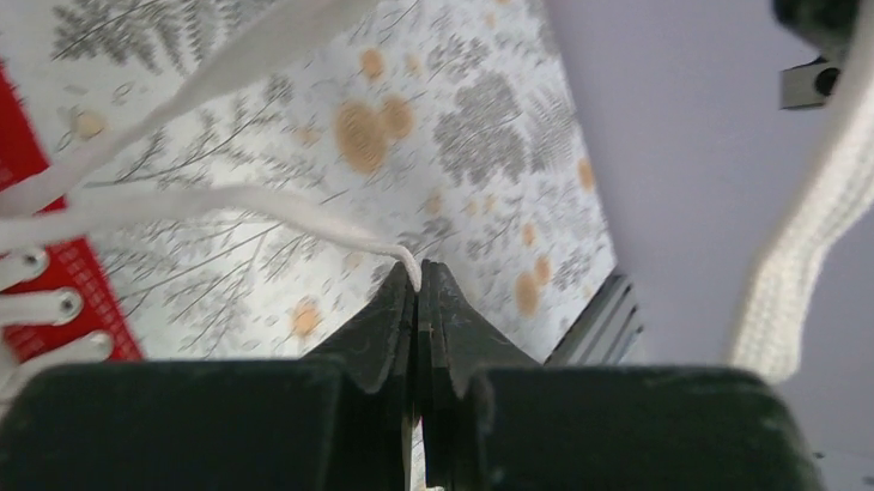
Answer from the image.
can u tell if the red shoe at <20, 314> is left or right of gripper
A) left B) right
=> A
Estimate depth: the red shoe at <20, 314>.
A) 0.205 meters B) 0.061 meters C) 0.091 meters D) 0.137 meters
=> D
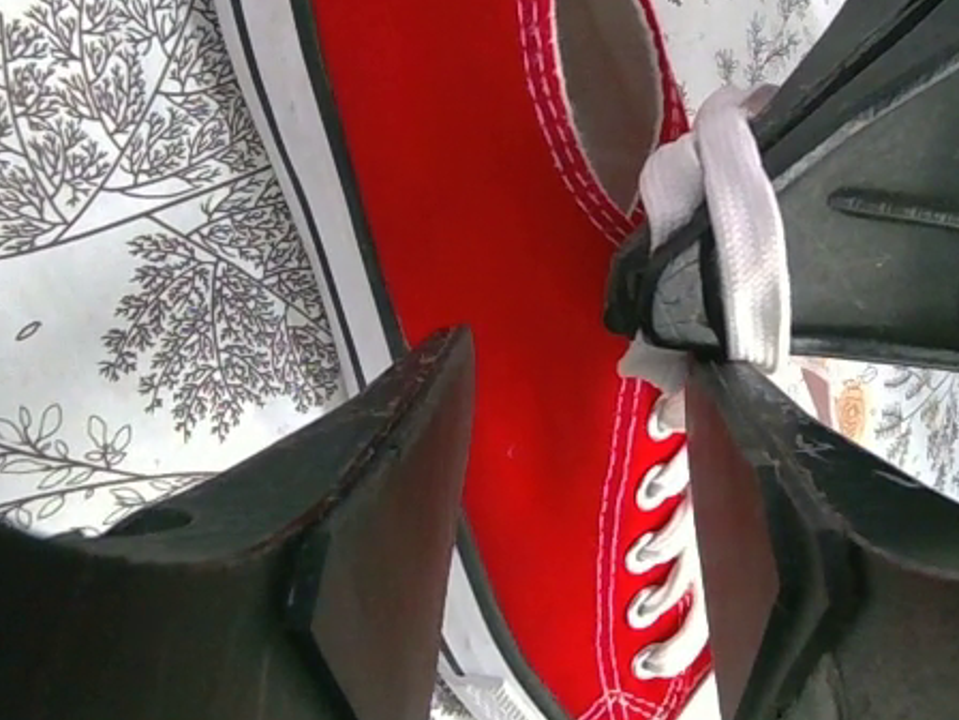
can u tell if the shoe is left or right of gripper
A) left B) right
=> A
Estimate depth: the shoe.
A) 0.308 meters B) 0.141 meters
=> B
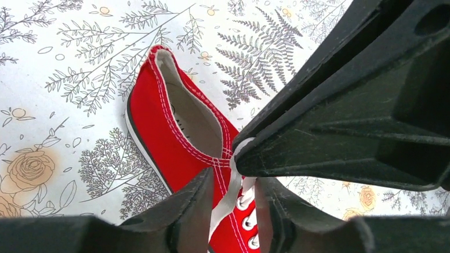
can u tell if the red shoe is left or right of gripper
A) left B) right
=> A
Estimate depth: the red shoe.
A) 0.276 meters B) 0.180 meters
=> B
